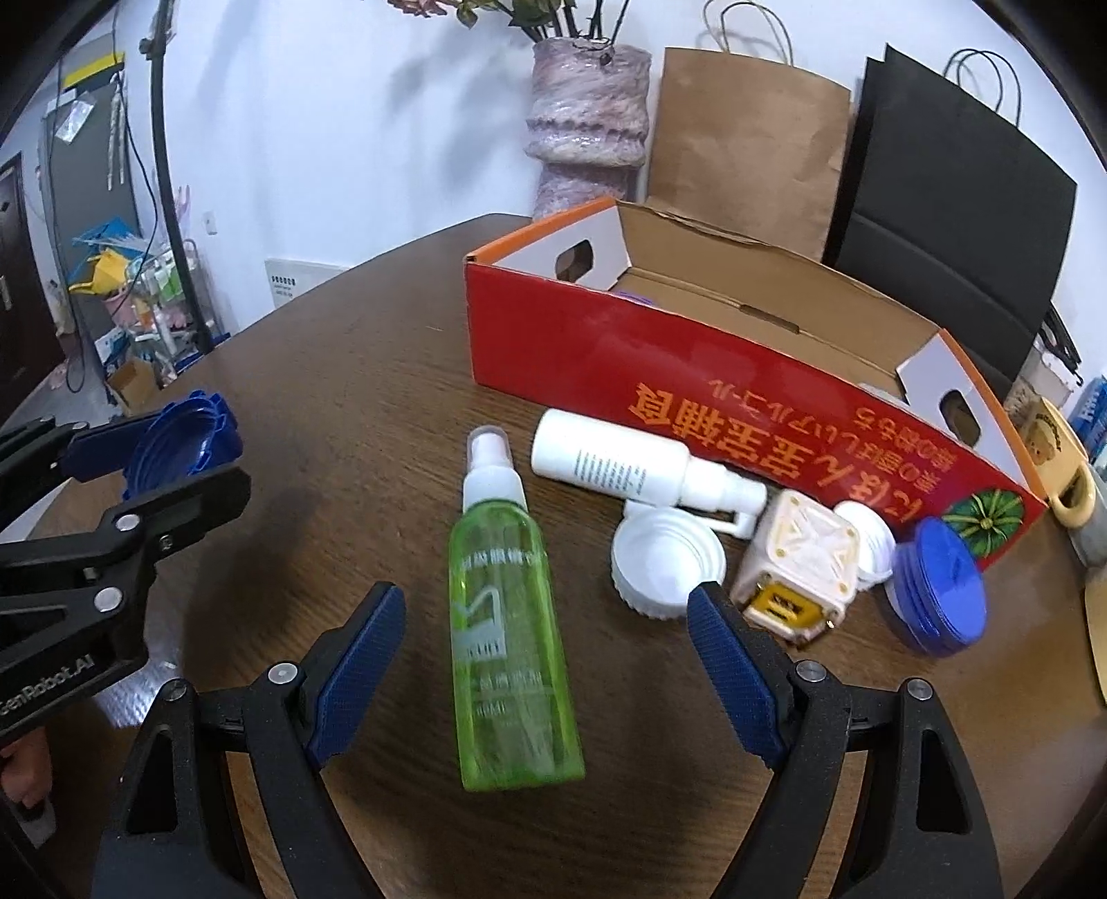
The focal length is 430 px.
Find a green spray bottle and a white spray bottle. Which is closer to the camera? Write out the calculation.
Green spray bottle: at (508, 643), depth ≈ 10.0 cm
White spray bottle: at (623, 460), depth ≈ 15.7 cm
Compare the depths: 10.0 < 15.7
Closer: green spray bottle
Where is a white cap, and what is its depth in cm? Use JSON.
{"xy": [664, 567], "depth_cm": 13.6}
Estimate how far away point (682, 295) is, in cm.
33.3
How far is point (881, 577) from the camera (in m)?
0.14
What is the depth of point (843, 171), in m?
0.27
